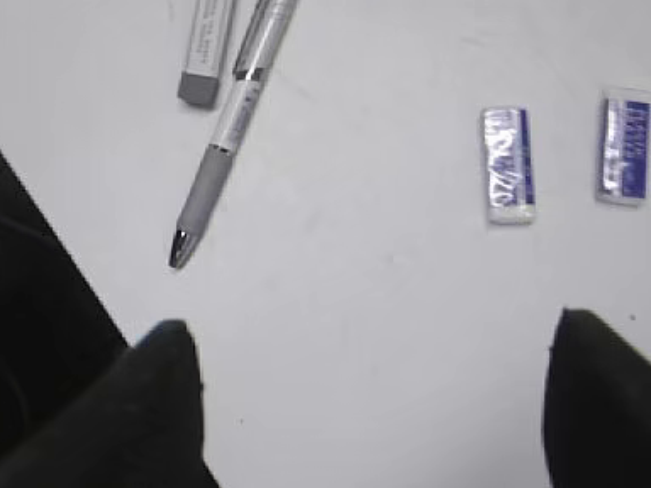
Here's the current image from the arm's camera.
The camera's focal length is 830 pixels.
1. Give me the range from the camera to the spot at x=7, y=138. Give it in millimeters. Tell me briefly.
Looking through the camera, the spot at x=7, y=138 is about 367 millimetres away.
2. Say the depth of the spot at x=216, y=349. Give it in millimeters. Tell me briefly.
Seen from the camera, the spot at x=216, y=349 lies at a depth of 355 millimetres.
3. how far between the spot at x=246, y=100 and the spot at x=334, y=434
Give it in millimeters. Tell me briefly.
The 3D distance between the spot at x=246, y=100 and the spot at x=334, y=434 comes to 146 millimetres.
4. farther from camera: the spot at x=160, y=341 than the spot at x=617, y=87? Write 1 for yes and 0 for no.
0
5. How much distance separates the camera from the spot at x=334, y=434 in millimeters? Tell me briefly.
The spot at x=334, y=434 lies at roughly 349 millimetres from the camera.
6. For this image, determine the depth of the spot at x=229, y=266. Give it in millimeters. Tell me briefly.
Seen from the camera, the spot at x=229, y=266 lies at a depth of 358 millimetres.
